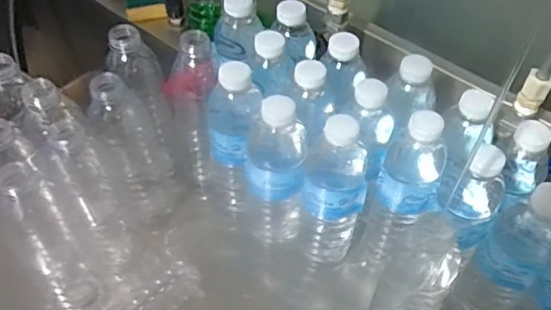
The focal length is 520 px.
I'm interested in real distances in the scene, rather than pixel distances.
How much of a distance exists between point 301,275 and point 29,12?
810 mm

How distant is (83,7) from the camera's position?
1.174m

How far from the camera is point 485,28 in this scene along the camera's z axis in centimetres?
77.8

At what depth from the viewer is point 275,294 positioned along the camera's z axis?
2.018 feet

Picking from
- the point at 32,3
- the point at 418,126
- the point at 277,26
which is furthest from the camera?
the point at 32,3

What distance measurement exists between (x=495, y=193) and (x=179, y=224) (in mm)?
388

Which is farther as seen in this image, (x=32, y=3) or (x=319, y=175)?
(x=32, y=3)

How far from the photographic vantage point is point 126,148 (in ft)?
1.941

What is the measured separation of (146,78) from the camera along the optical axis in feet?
2.016

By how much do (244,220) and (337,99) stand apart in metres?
0.202

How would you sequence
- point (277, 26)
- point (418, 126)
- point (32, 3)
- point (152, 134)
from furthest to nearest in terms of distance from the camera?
point (32, 3) → point (152, 134) → point (277, 26) → point (418, 126)

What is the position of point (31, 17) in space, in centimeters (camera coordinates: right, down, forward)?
(-48.6, -26.9, 111.4)

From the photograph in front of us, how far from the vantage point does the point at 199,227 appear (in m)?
0.689

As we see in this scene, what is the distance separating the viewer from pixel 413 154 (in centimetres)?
51.0

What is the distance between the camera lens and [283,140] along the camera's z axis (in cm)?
51.2

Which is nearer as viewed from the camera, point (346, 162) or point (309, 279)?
point (346, 162)

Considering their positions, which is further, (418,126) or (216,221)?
(216,221)

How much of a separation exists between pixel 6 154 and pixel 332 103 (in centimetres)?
31.8

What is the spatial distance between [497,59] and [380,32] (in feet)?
0.617

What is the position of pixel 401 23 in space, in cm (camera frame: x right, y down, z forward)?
(19.3, -19.7, 81.2)

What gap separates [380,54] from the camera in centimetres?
74.0

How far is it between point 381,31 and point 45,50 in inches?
30.95

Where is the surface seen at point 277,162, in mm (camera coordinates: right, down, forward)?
(3, 9, 528)
